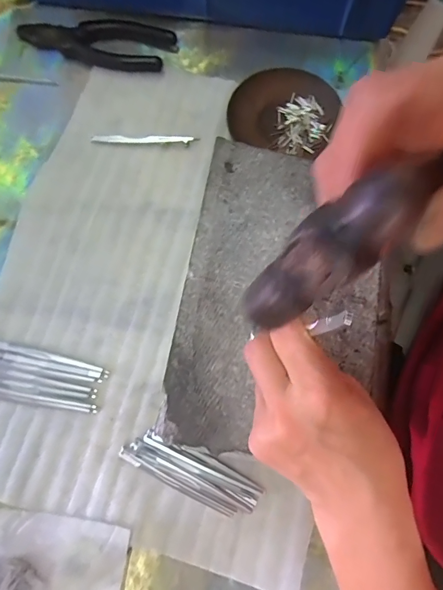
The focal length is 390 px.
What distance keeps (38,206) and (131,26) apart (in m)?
0.222

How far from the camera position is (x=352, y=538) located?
212mm

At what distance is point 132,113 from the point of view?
1.331ft

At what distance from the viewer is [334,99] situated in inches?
15.69

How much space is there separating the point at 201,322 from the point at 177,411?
66 millimetres

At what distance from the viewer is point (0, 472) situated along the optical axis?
0.315 meters

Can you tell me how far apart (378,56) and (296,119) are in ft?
0.488

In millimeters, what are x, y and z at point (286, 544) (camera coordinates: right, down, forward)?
(50, 195, 304)

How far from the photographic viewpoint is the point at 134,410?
0.332m

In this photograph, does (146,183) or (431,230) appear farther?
(146,183)

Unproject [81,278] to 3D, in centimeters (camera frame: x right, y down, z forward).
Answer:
(-12.9, -1.5, 35.8)

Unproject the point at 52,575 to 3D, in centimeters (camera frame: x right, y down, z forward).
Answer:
(-12.8, 21.2, 29.6)

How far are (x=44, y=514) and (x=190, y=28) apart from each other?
0.502 metres

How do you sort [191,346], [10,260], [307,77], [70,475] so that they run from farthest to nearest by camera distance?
[307,77]
[10,260]
[70,475]
[191,346]

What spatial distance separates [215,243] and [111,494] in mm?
219

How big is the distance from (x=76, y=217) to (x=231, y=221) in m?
0.155

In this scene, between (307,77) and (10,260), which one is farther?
(307,77)

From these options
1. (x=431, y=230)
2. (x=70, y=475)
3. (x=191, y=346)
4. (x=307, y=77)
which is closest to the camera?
(x=431, y=230)

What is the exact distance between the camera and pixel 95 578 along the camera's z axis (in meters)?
0.297

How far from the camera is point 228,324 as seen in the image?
295 mm

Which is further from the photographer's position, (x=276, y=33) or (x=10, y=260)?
(x=276, y=33)

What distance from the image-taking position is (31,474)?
31.6 centimetres

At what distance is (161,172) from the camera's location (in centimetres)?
38.9
